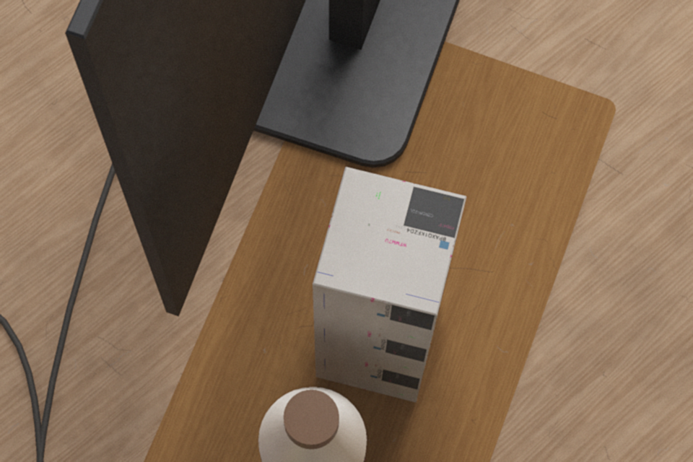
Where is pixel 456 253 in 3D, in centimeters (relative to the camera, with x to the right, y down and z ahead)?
(7.7, 1.6, 103.9)

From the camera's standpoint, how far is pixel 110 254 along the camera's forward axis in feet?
3.406

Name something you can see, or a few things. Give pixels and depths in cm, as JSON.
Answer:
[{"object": "box", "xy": [382, 281], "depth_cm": 81.3}]

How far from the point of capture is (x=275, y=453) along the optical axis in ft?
2.736

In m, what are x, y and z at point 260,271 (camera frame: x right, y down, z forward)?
(-0.059, 0.028, 1.033)

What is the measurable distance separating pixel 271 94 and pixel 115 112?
0.461 metres

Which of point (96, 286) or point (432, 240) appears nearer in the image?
point (432, 240)

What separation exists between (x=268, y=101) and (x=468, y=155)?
149 mm

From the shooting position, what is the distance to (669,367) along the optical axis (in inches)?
39.96

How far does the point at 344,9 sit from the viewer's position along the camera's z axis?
1.031 meters

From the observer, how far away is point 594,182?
3.478 feet

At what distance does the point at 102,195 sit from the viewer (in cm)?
104.8

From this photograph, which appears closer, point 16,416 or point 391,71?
point 16,416

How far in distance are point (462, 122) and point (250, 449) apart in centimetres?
28.0

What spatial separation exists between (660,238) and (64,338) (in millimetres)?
420

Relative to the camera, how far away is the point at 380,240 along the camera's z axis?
2.694 feet

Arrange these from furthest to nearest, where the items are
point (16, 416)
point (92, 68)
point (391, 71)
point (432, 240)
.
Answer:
point (391, 71) > point (16, 416) > point (432, 240) > point (92, 68)

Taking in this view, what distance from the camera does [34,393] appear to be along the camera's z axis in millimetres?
1000
